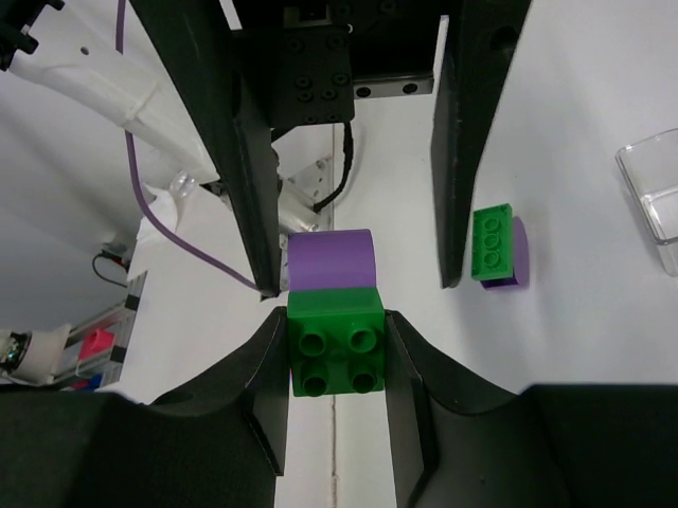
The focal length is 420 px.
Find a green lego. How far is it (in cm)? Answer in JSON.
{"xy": [335, 325], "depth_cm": 13.3}
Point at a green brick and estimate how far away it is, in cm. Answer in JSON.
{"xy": [493, 222], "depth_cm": 35.3}
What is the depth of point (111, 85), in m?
0.376
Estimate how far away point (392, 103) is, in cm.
59.4
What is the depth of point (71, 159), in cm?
103.1
